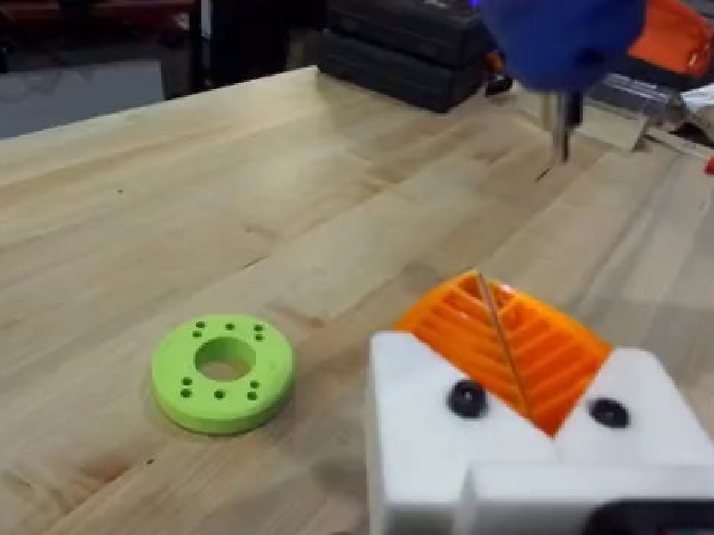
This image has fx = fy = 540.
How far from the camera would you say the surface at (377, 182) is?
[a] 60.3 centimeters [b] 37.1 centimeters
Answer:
[a]
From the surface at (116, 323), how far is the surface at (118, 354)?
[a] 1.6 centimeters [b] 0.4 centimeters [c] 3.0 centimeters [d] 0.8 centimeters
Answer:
[c]
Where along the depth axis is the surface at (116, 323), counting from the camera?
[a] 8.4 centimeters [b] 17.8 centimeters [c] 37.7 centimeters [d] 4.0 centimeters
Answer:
[c]
